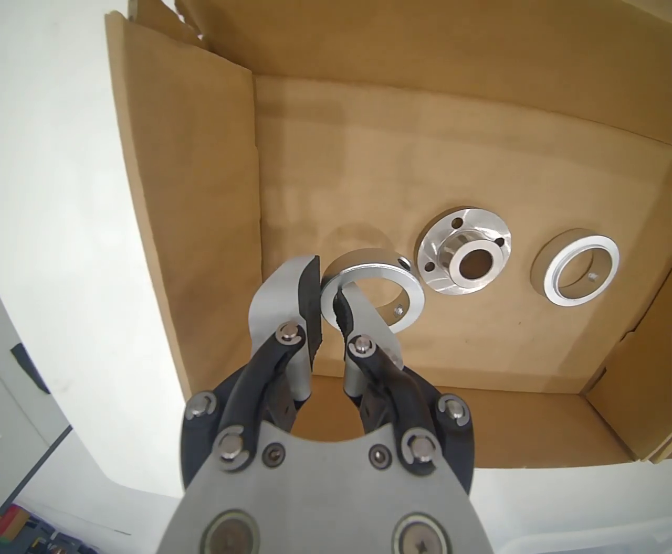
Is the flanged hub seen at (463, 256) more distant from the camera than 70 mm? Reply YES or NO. YES.
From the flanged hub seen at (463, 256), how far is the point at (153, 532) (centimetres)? About 320.9 cm.
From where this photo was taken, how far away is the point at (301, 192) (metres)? Approximately 0.145 m.
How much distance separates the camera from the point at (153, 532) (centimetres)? Maybe 191.9 cm.
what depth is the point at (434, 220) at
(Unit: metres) 0.145 m.
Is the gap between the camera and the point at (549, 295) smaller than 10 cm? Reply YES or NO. NO.
